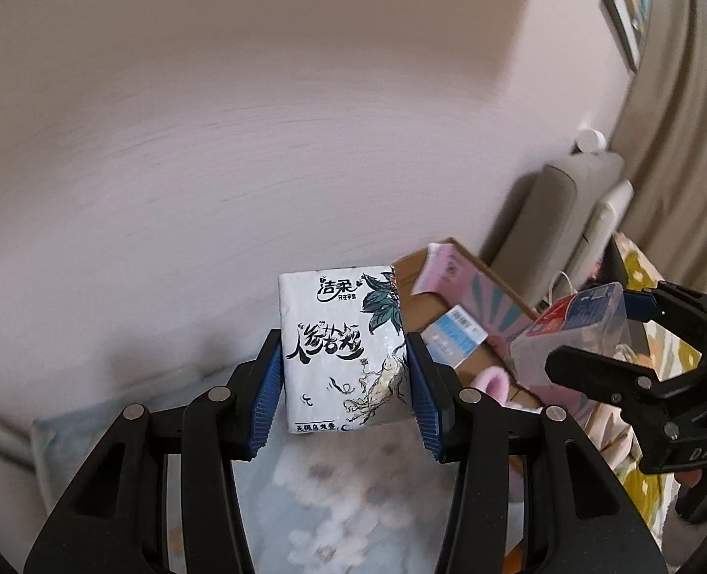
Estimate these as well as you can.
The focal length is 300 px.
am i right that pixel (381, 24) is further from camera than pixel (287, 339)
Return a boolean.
True
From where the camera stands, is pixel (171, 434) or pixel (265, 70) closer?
Pixel (171, 434).
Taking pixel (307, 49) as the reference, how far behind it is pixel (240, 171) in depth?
Approx. 0.034 m.
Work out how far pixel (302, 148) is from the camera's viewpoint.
Approx. 0.176 m.
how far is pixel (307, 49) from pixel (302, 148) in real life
Approx. 0.066 m.
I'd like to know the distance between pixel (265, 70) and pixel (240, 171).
Approx. 0.061 m.
